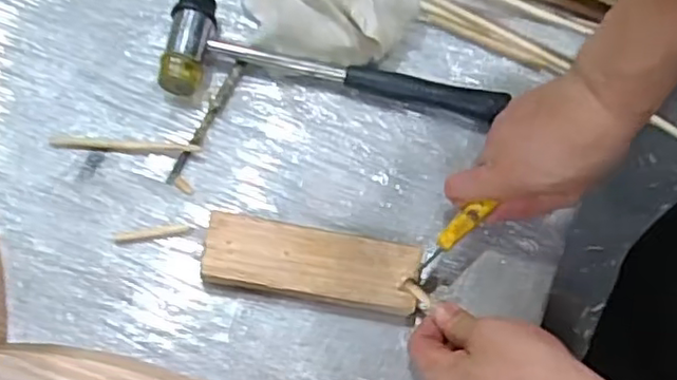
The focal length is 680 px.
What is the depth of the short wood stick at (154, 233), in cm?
52.6
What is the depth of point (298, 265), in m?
0.499
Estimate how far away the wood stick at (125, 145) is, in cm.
54.6
